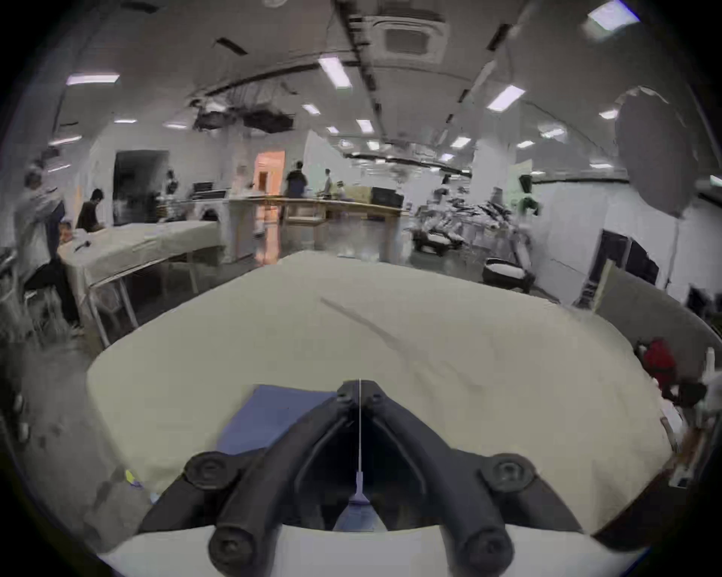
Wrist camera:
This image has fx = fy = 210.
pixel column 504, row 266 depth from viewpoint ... 2.25m
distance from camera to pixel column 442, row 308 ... 0.70m
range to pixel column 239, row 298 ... 0.62m
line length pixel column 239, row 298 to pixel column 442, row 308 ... 0.68m
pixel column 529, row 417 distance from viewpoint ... 0.28m
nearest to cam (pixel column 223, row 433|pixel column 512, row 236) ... pixel column 223, row 433
